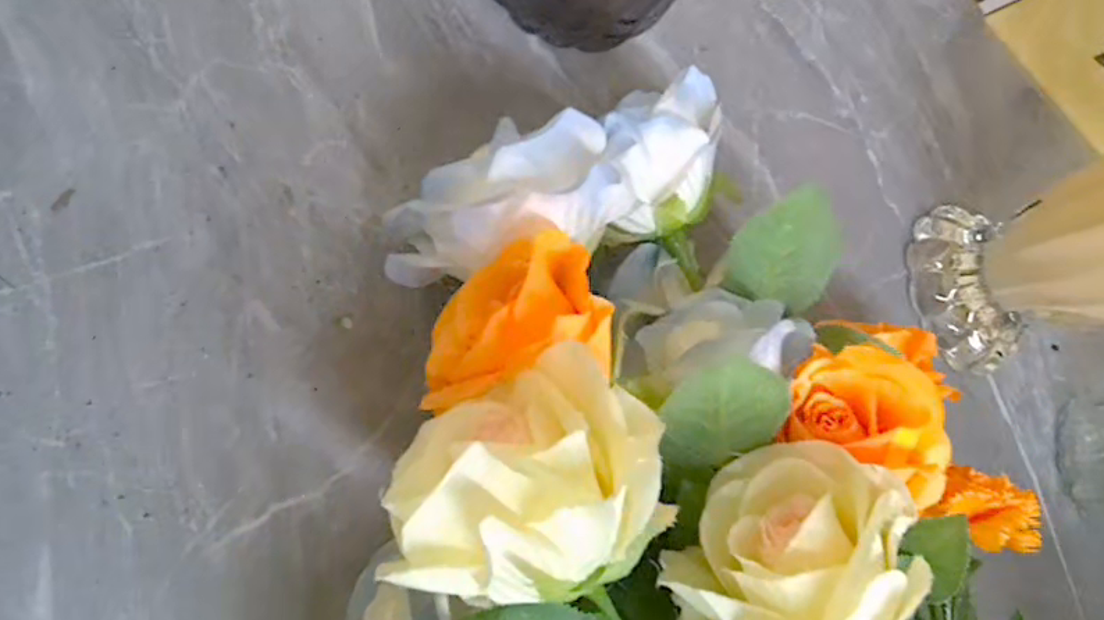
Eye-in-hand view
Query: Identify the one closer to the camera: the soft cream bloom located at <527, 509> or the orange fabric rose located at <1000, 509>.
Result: The soft cream bloom is closer to the camera.
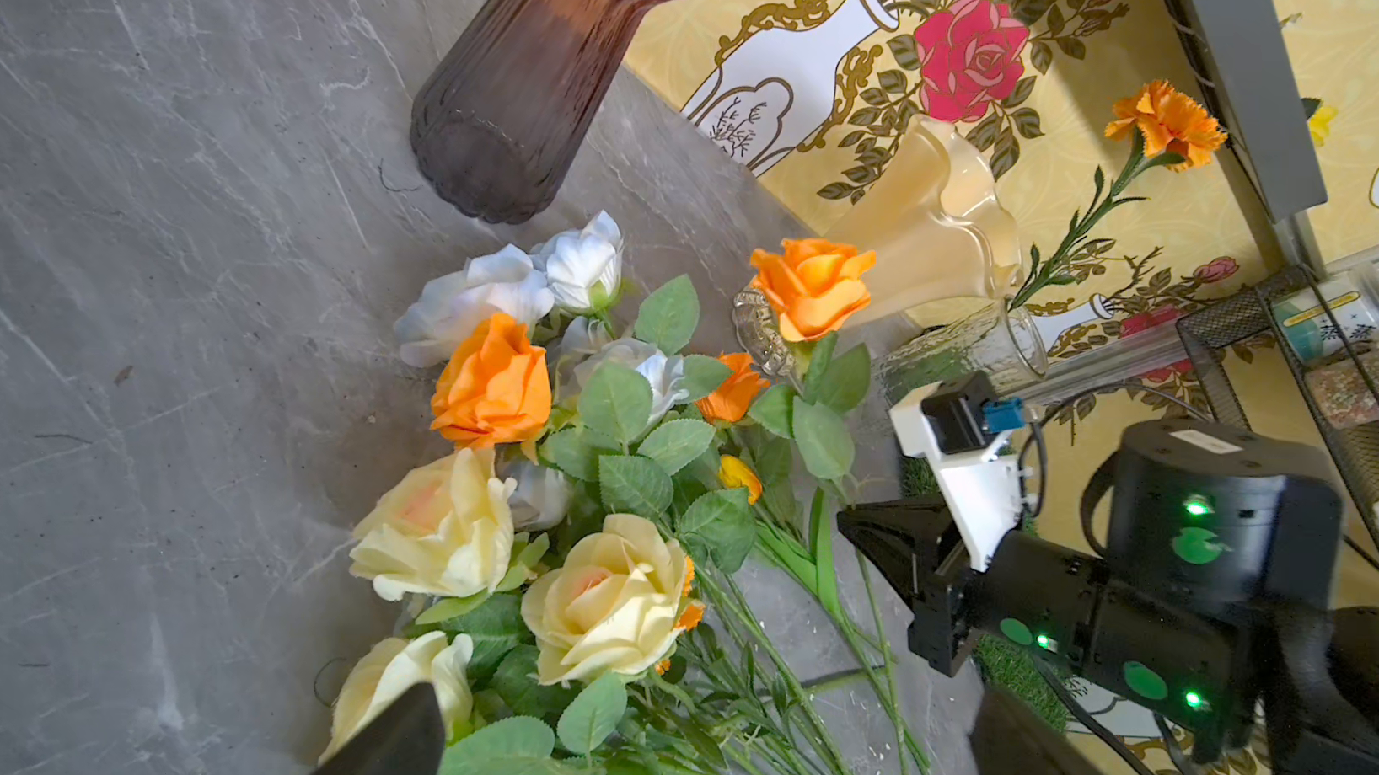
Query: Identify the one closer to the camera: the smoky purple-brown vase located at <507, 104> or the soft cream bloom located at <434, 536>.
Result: The soft cream bloom is closer to the camera.
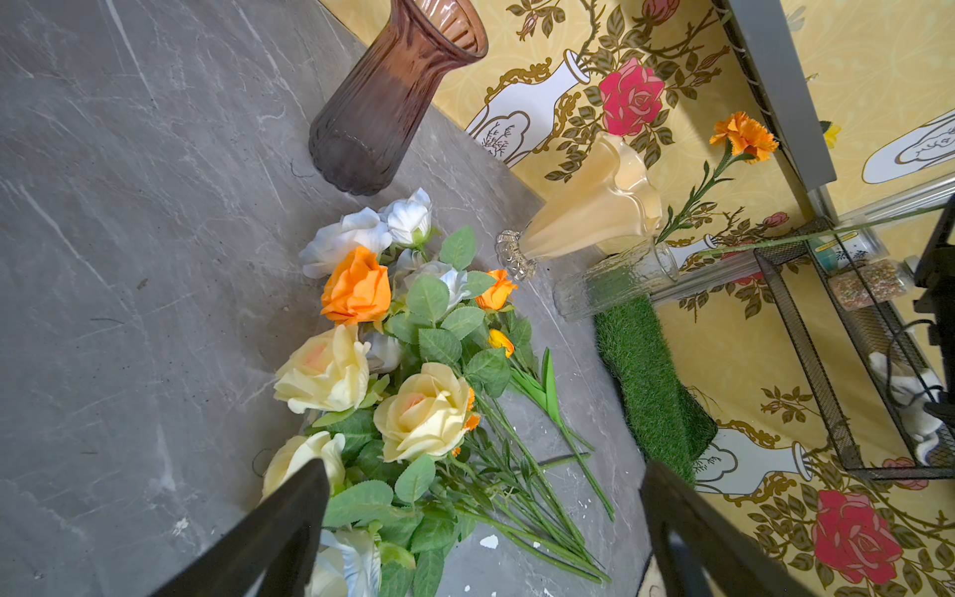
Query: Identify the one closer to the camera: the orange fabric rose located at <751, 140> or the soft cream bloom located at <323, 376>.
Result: The soft cream bloom is closer to the camera.
